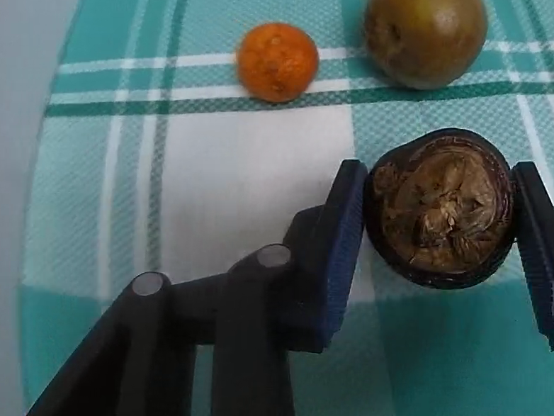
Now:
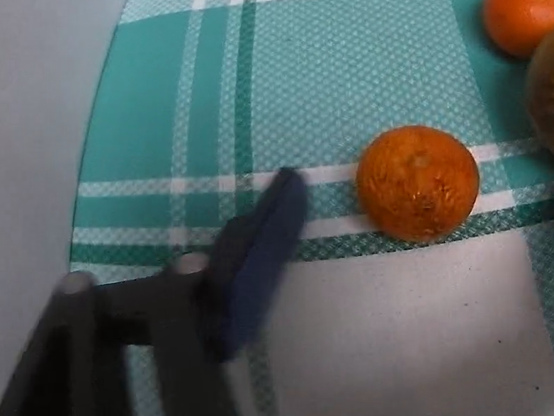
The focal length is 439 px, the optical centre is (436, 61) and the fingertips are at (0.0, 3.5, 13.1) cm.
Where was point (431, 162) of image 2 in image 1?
[282, 42]
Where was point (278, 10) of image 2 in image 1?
out of view
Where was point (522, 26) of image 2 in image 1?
out of view
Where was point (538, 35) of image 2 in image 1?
out of view
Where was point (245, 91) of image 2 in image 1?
[182, 6]
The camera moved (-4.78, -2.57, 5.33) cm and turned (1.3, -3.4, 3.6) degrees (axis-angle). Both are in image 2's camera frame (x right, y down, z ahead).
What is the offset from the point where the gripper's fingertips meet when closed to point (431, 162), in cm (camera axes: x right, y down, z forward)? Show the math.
Same point in image 1: (282, 42)
Lens distortion: too large to triangulate
Depth ≈ 10.7 cm
Right of the camera = (x - centre x) * depth / focal length = (431 - 436) * 10.7 / 439 = -0.1 cm
Down from the camera = (y - centre y) * depth / focal length = (162 - 61) * 10.7 / 439 = 2.5 cm
Offset = (right, down, depth) - fingertips = (-0.1, 2.5, 10.7) - (0.0, 3.5, 13.1) = (-0.1, -1.0, -2.4) cm
Would closing now pinch that exact spot? maybe
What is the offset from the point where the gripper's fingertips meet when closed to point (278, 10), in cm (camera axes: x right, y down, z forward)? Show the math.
Same point in image 1: out of view, so can't triangulate
Depth ≈ 16.3 cm
Right of the camera ≈ -6.2 cm
Down from the camera ≈ -2.0 cm
Offset = (right, down, depth) - fingertips = (-6.2, -2.0, 16.3) - (0.0, 3.5, 13.1) = (-6.2, -5.5, 3.2) cm
Would closing now pinch that exact spot? no
